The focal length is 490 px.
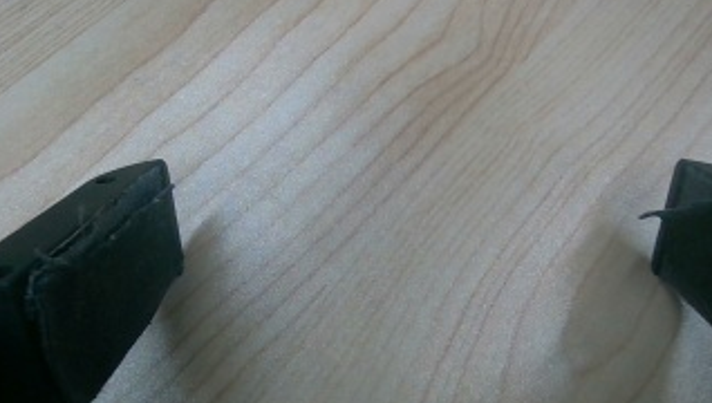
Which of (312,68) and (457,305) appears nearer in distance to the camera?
(457,305)

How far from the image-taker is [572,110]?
109 mm

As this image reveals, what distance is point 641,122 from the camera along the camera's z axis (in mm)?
107

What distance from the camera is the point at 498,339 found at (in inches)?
3.66

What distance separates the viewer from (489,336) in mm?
93

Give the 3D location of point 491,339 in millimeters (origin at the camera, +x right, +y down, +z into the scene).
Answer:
(26, 26, 93)

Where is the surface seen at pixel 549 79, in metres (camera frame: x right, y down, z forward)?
(0.046, -0.029, 0.112)

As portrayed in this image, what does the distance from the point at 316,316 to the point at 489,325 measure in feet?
0.11

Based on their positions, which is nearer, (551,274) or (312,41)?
(551,274)

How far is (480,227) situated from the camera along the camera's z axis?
0.10 metres

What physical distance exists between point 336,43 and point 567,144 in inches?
2.34

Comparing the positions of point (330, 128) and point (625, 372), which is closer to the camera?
point (625, 372)

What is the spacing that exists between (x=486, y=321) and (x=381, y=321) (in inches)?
0.81

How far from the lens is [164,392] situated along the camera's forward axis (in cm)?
9.3

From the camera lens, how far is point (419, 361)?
92 millimetres

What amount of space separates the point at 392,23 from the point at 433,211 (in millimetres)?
50

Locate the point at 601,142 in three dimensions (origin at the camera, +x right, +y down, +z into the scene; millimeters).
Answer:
(55, -13, 106)

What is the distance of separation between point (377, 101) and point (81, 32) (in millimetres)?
77

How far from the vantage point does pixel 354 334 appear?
0.310ft

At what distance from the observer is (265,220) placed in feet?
0.34

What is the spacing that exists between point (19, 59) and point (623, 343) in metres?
0.15
